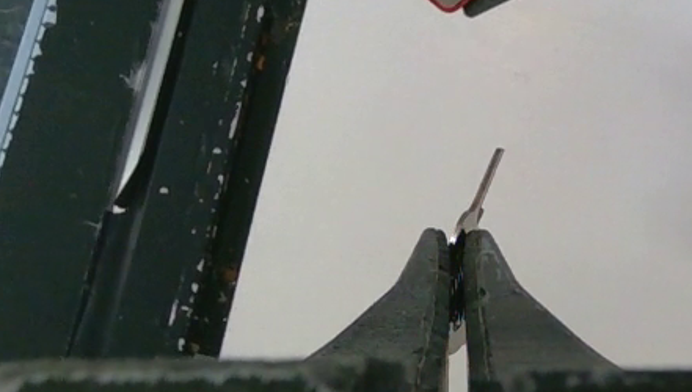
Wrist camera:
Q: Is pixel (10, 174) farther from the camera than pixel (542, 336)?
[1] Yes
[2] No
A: [1]
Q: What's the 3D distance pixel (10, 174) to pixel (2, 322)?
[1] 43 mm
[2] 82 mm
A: [2]
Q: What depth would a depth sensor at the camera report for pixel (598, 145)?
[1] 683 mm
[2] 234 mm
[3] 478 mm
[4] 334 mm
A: [3]
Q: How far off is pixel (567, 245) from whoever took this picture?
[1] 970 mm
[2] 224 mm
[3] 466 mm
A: [3]
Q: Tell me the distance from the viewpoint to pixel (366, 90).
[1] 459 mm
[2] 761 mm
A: [1]
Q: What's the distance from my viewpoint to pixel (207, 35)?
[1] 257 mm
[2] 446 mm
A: [2]
